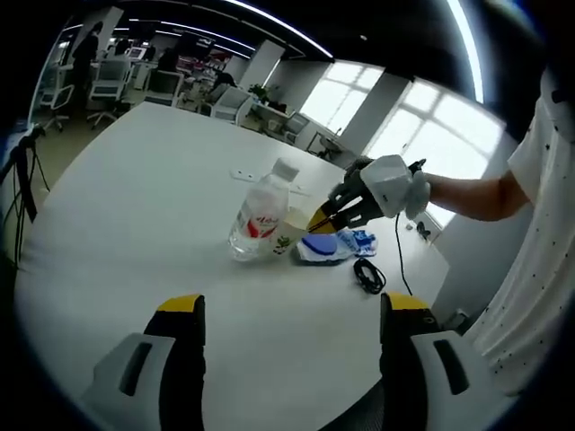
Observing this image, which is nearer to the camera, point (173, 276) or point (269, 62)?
point (173, 276)

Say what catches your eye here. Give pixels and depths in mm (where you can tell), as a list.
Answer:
- flat blue-and-white packet (329, 245): 457 mm
- coiled black cable (367, 276)
- cup (289, 232): 305 mm

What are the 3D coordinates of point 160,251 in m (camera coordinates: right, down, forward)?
(-0.194, 0.057, 0.224)

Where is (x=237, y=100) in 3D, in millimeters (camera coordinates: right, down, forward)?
(-726, -1497, 2104)

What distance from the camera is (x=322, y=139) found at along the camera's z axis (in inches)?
122.69

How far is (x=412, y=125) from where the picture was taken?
2181 mm

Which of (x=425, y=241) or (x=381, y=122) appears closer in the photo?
(x=425, y=241)

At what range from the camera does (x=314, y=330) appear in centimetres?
25.8

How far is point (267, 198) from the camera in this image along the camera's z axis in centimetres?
24.1

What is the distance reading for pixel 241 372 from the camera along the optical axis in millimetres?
158

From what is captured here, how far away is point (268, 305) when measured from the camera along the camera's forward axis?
259 millimetres

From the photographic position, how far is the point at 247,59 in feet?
14.229

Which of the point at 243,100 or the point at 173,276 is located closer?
the point at 173,276

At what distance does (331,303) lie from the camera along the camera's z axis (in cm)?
32.4

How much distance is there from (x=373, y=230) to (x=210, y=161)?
68.0cm

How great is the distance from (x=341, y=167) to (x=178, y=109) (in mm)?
1419

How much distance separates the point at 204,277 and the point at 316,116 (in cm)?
429.7

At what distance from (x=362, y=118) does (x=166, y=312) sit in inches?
137.35
